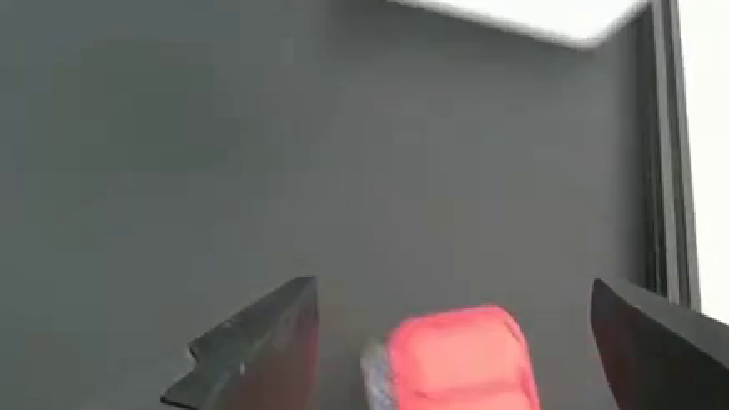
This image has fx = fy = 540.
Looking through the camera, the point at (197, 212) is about 27.9 cm away.
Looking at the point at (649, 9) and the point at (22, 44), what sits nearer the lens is the point at (22, 44).
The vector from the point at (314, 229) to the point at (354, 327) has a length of 5.4 cm.
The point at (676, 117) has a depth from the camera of 31.9 cm.
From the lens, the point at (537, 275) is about 29.2 cm away.
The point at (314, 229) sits 28.4 cm from the camera.
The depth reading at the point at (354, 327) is 27.0 cm.
